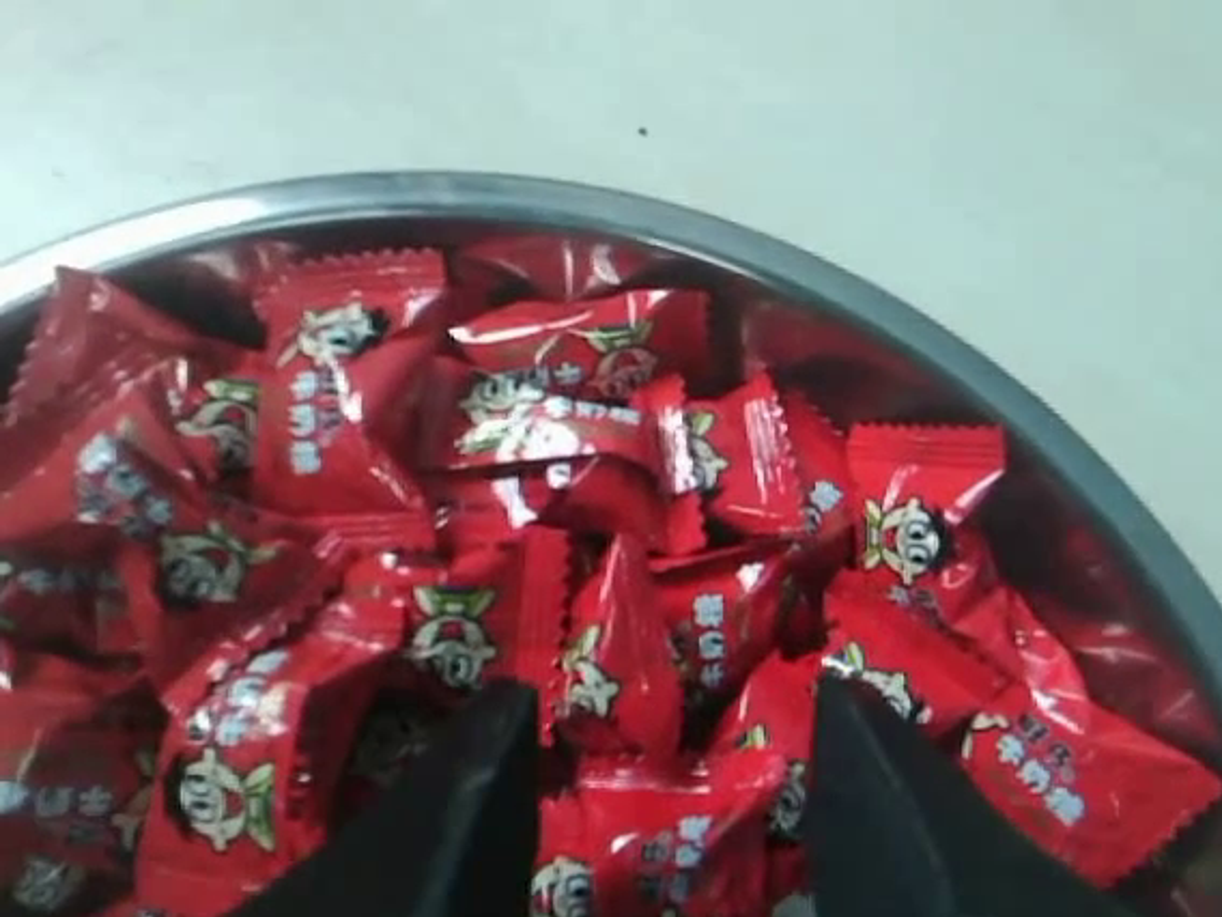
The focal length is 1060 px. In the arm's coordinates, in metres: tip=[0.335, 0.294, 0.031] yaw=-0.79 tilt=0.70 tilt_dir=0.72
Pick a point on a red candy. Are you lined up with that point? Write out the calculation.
Red candy: at (614, 694)
Going straight down, the gripper lands at: (664, 771)
Offset right in the picture ≈ -0.007 m
Offset up in the picture ≈ 0.008 m
Picture right, in the arm's axes = (cos(yaw), sin(yaw)) = (cos(-0.79), sin(-0.79)) = (0.704, -0.710)
Picture up, in the arm's axes = (-sin(yaw), cos(yaw)) = (0.710, 0.704)
Move = offset right × picture right + offset up × picture up = -0.007 × (0.704, -0.710) + 0.008 × (0.710, 0.704) = (0.001, 0.011) m
Target = tip + move = (0.335, 0.294) + (0.001, 0.011) = (0.336, 0.305) m
Distance to move = √(0.001² + 0.011²) = 0.011 m
Lined up (within 0.02 m)? 0.011 < 0.02, so yes
